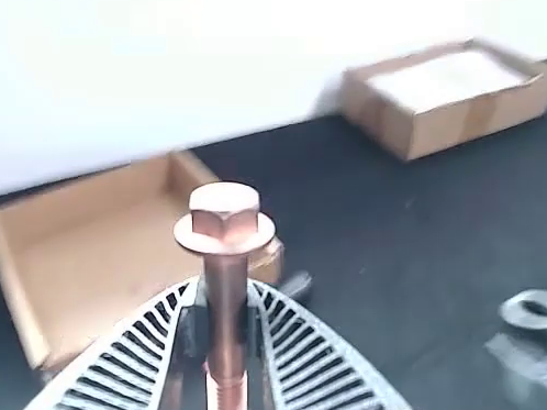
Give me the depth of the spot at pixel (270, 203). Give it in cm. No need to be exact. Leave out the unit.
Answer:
53
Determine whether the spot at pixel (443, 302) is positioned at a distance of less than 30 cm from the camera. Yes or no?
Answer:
No.
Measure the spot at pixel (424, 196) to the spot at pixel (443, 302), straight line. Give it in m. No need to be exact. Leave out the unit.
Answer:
0.16
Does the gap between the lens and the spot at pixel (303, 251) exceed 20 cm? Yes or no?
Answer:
Yes.
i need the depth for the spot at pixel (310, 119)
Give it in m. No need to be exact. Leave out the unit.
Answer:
0.70
